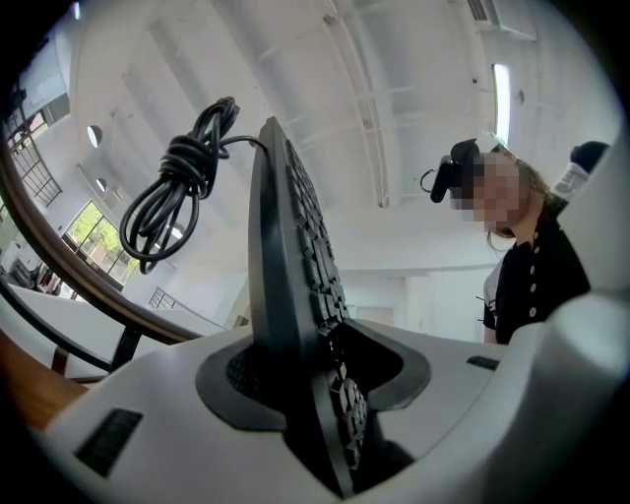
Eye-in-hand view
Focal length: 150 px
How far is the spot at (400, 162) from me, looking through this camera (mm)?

1976

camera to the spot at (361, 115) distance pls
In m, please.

1.597

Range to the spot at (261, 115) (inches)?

70.4

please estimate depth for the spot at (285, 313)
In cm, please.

7.6

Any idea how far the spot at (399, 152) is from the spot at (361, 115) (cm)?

78.1

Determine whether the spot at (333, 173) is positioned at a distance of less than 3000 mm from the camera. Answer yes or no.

Yes.

